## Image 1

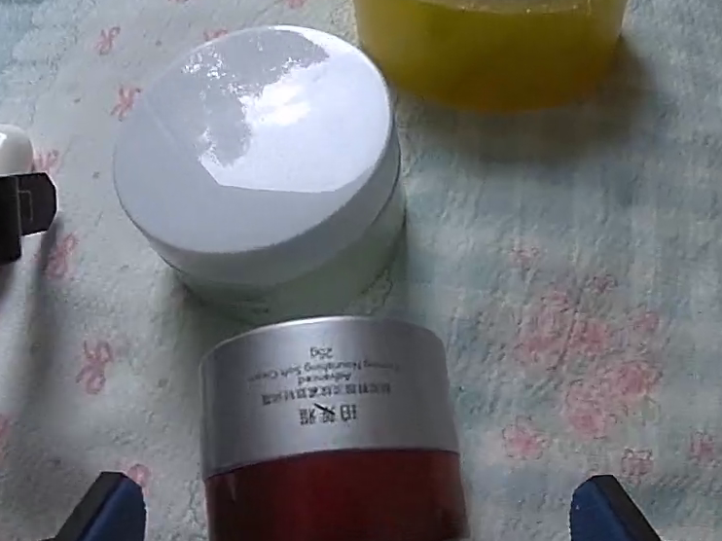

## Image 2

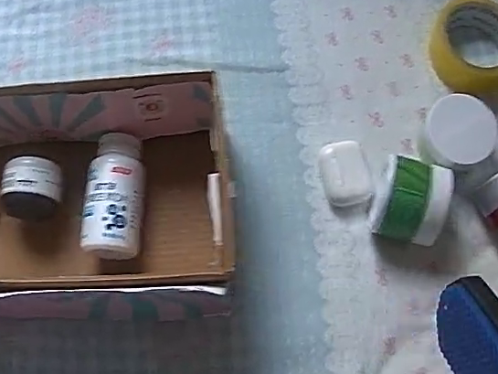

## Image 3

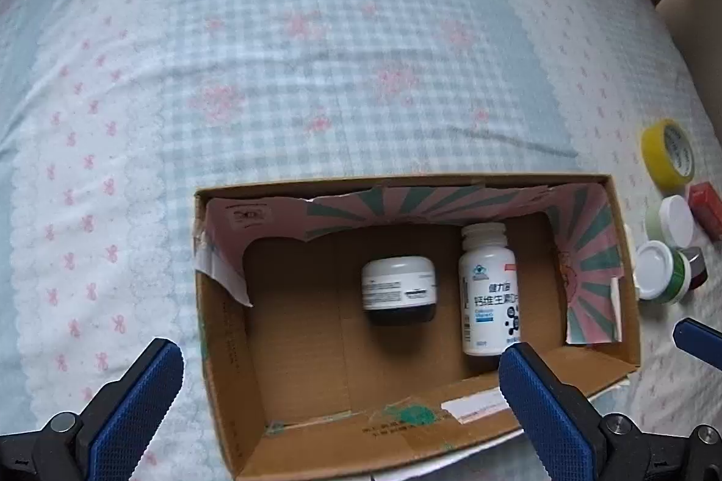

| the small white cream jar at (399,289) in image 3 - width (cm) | 5 |
